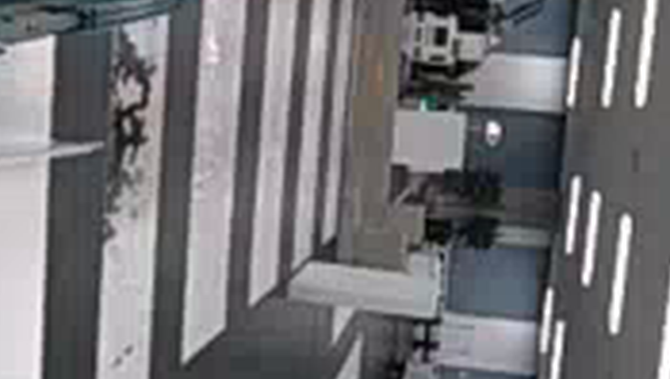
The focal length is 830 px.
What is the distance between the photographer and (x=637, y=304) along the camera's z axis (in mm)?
7564

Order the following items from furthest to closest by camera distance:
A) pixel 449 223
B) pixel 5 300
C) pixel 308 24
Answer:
pixel 449 223
pixel 308 24
pixel 5 300

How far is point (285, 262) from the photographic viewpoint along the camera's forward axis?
16.069 feet

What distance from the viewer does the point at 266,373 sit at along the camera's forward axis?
187.48 inches

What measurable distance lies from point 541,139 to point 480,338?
3624 millimetres

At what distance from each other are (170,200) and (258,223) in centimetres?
124.8

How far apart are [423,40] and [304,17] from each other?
4539 mm

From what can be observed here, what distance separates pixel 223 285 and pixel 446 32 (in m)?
6.050

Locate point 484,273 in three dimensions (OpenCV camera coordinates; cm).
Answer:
(261.4, 147.0, 1441.9)

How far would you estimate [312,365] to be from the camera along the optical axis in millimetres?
6109

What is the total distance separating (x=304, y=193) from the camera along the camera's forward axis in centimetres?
527.1

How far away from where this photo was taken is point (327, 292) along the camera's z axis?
5.159 m

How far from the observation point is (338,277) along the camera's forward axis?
5.327m

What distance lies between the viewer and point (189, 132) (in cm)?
309.7

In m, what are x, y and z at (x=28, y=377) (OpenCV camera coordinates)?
(-0.241, 0.148, 0.664)

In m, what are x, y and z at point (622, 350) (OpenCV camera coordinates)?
(2.796, 1.566, 7.970)

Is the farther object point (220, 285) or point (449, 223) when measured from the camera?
point (449, 223)

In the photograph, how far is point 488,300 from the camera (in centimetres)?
1442.5

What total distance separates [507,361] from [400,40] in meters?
8.046

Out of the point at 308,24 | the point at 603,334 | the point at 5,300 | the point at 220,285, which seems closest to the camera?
the point at 5,300

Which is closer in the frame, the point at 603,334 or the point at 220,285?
the point at 220,285

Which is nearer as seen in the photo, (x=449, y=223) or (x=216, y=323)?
(x=216, y=323)

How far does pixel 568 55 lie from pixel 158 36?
12.007 m
